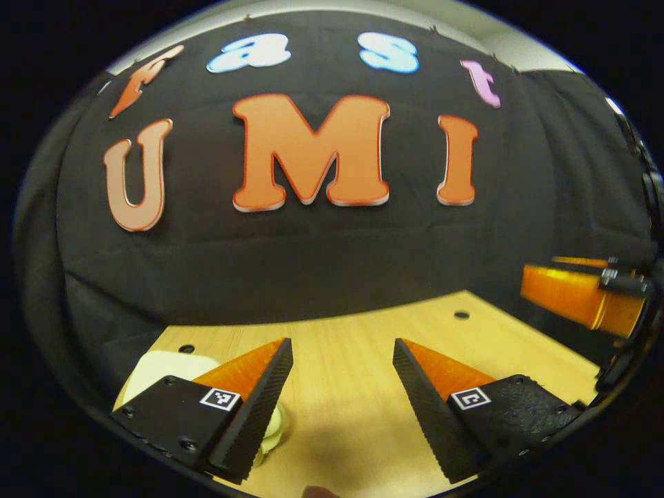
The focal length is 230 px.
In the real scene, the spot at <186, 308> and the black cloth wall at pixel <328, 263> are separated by 45 cm, point to point.
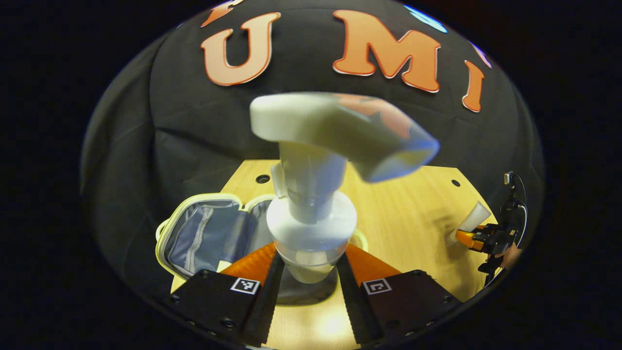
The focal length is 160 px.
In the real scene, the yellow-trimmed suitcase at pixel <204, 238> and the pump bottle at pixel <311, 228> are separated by 40 cm, point to point.
